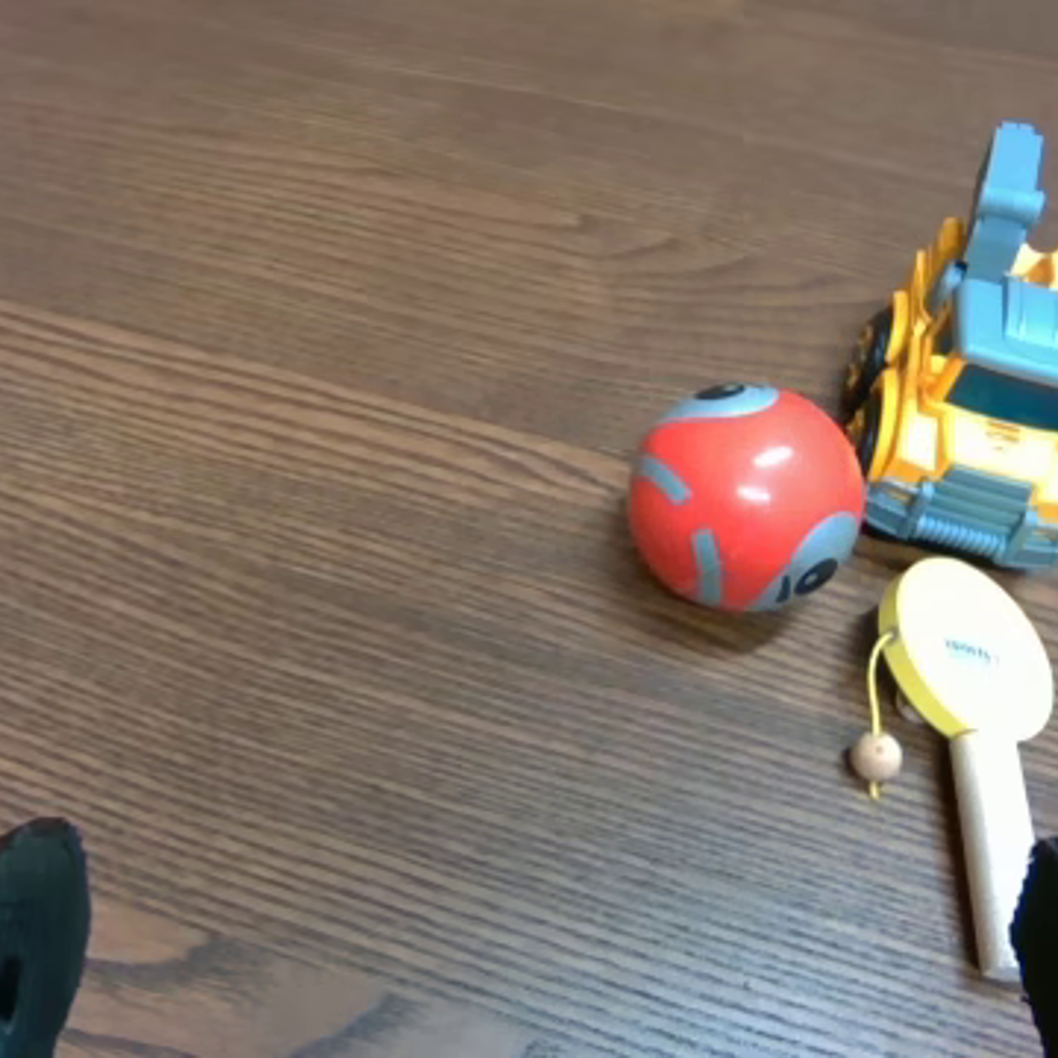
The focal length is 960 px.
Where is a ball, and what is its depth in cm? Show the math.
Location: (747, 492)
Edge pixels: (627, 499), (862, 499)
Size in pixels = 862 − 627 = 235 px
Actual size ≈ 5.6 cm
Depth = focal length × actual size ÷ size in pixels = 960 × 5.6 ÷ 235 = 22.9 cm
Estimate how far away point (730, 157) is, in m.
0.41
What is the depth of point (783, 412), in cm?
22.7
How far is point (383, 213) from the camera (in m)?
0.36
